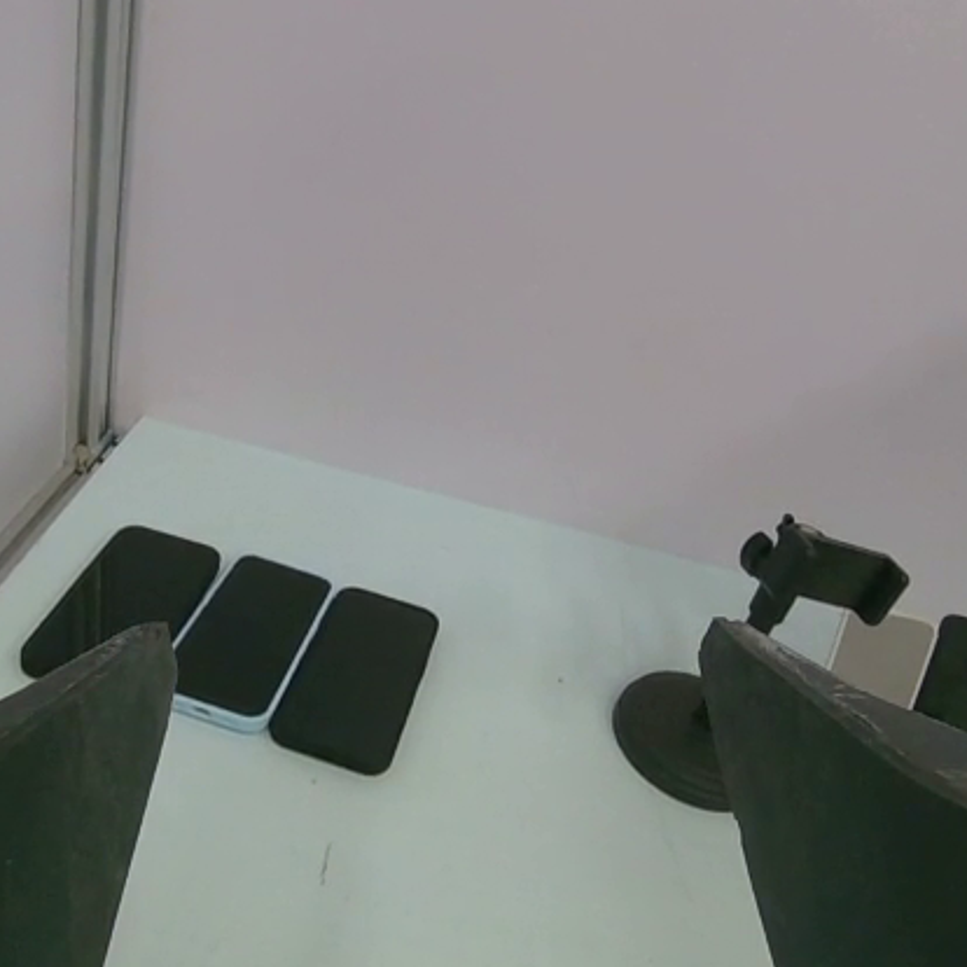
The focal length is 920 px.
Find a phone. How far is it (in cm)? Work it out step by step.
Position in the image: (239, 650)
Opposite edges: (196, 617), (293, 664)
Size in pixels = √((293 − 196)² + (664 − 617)²) = 108 px
Real size ≈ 7.0 cm
Distance from the camera = focal length × real size / size in pixels = 920 × 7.0 / 108 = 59.6 cm
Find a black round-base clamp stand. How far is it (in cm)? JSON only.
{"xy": [664, 736], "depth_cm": 58.9}
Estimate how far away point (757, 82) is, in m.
0.605
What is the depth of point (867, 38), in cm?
58.5
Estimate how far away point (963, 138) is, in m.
0.611
